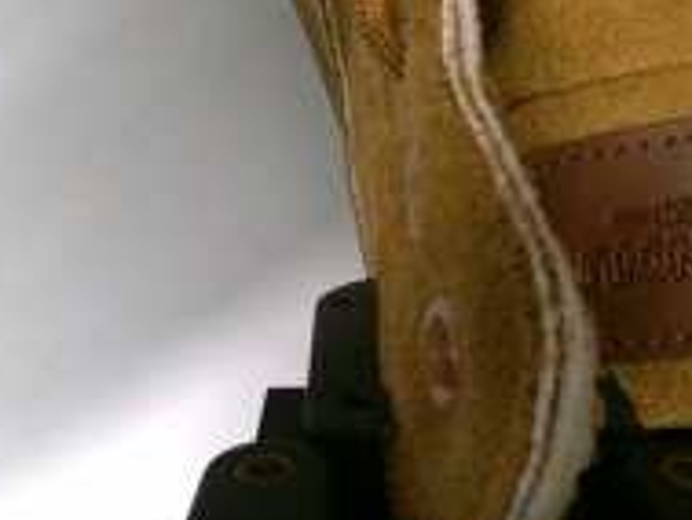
The photo places the point at 49,9 at a depth of 19.1 centimetres.
The distance from the camera to the point at 159,386 is 21.6 centimetres.
From the lens, the point at 27,518 is about 22.6 centimetres away.
The distance from the point at 298,49 to the point at 49,9 is 5.9 centimetres.
